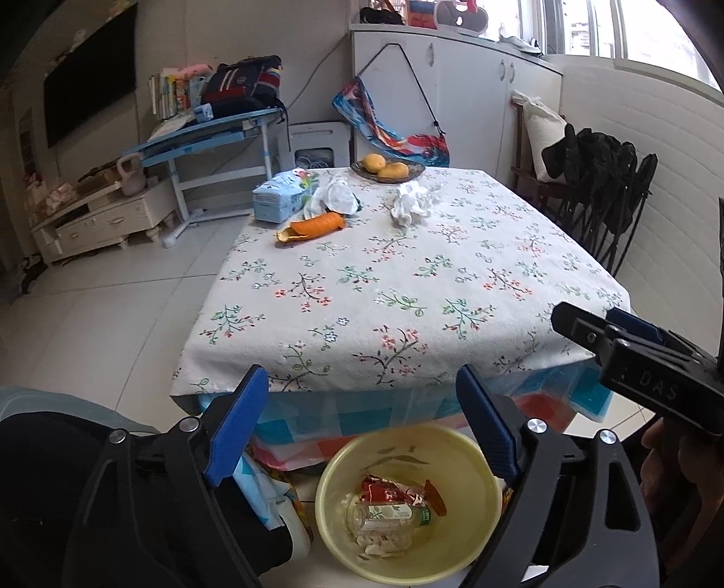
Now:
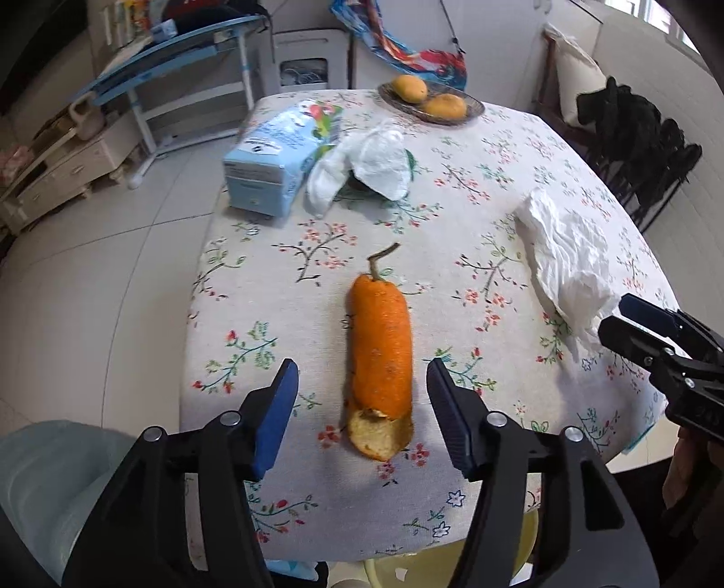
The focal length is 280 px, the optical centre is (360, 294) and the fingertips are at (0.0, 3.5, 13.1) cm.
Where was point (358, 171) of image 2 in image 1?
[329, 206]
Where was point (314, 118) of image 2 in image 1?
[301, 178]
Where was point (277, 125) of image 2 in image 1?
[280, 179]
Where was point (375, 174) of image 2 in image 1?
[338, 206]
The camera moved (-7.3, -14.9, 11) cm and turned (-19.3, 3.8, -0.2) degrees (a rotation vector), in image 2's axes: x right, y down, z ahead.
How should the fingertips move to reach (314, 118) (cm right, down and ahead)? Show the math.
Same point in image 1: (301, 178)
Lens distortion: too large to triangulate
Depth by eye ≈ 18.5 cm
Right of the camera ≈ -3.6 cm
Down from the camera ≈ -13.7 cm
From the fingertips = (right, down, depth) − fingertips = (-3.6, -13.7, 18.5) − (0.0, 3.5, 13.1) = (-3.6, -17.2, 5.4) cm
Between the fingers? no
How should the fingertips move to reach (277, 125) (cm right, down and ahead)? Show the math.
Same point in image 1: (280, 179)
Lens distortion: significant, but it mostly cancels in the depth
Without the rotation = (280, 179) rotated by (19.3, -3.8, 0.2) degrees = (238, 39)
Shift in y = 39 − 125 = -86 px
Pixels from centre = 39 − 294 = -255 px
Depth = (focal length × move down − pixels from centre × move ahead) / shift = (280 × (-14.9) − (-255) × 11) / (-86) = (-4172 − (-2805)) / (-86) = -1367 / (-86) = 15.9 cm
Right of the camera ≈ -5.6 cm
Down from the camera ≈ -11.5 cm
From the fingertips = (right, down, depth) − fingertips = (-5.6, -11.5, 15.9) − (0.0, 3.5, 13.1) = (-5.6, -15.0, 2.8) cm
Between the fingers? no
